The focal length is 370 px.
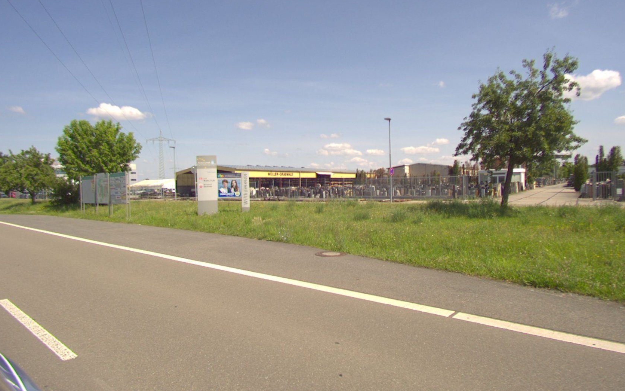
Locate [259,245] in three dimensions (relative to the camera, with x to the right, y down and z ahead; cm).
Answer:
(-156, 143, 1102)

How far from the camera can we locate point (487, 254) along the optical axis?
27.4ft

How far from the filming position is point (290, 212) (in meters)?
18.2

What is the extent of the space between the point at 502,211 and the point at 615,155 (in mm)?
37591

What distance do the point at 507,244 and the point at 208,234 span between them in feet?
33.9

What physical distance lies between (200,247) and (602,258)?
9.58m

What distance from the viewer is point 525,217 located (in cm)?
1312

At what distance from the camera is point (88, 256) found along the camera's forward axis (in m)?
9.41

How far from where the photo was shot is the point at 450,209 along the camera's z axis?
1548 cm

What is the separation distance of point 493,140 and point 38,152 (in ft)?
142

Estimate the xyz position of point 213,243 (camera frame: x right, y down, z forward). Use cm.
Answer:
(-304, 143, 1148)

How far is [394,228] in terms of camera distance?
39.2 ft

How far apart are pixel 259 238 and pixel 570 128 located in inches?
412

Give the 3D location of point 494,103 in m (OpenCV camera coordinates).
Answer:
(6.59, -3.25, 13.51)

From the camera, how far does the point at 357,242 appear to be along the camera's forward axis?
1073cm

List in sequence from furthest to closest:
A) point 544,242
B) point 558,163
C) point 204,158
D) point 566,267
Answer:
point 204,158, point 558,163, point 544,242, point 566,267

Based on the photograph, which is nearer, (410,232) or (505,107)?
(410,232)

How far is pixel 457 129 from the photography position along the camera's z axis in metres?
15.2

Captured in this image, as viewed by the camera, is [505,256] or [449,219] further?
[449,219]

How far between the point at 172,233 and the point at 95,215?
1234cm

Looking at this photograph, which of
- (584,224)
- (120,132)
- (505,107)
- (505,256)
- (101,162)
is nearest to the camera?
(505,256)

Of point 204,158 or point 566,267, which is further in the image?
point 204,158

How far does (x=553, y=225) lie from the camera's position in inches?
430
